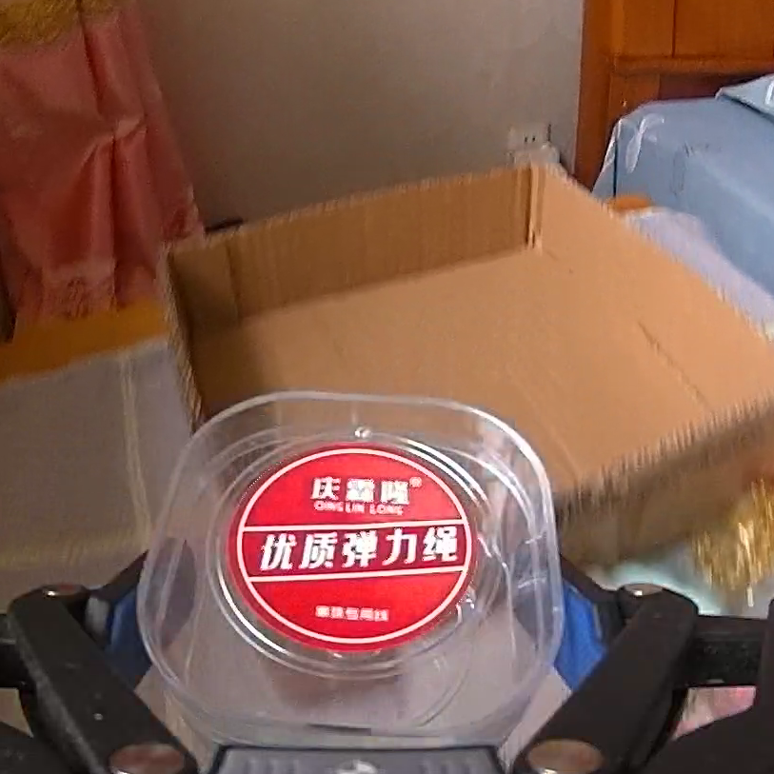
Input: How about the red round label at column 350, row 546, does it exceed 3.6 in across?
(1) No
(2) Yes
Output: 1
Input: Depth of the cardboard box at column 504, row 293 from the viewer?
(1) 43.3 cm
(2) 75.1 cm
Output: 1
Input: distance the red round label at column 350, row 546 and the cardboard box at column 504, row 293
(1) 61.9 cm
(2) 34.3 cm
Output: 2
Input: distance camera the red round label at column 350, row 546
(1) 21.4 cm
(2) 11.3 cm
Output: 2
